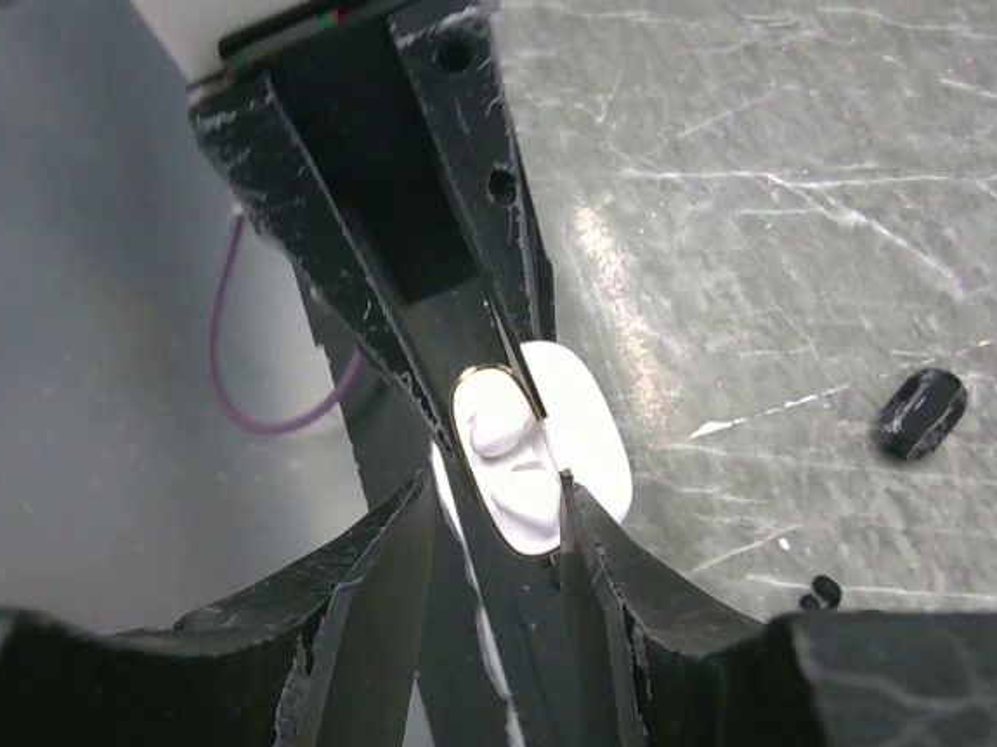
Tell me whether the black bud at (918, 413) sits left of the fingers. No.
